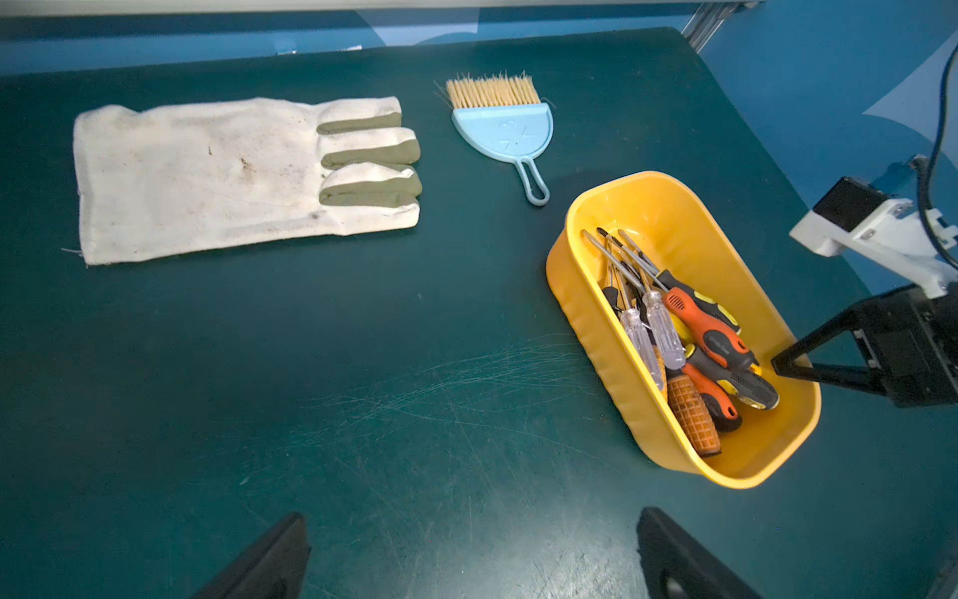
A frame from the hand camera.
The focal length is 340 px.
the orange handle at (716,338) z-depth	29.2 centimetres.
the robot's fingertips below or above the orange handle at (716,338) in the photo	Below.
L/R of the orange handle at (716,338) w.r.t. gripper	Right.
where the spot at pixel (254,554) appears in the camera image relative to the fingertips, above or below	Below.
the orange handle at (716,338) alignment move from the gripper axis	21.1 centimetres to the right, 6.3 centimetres down.
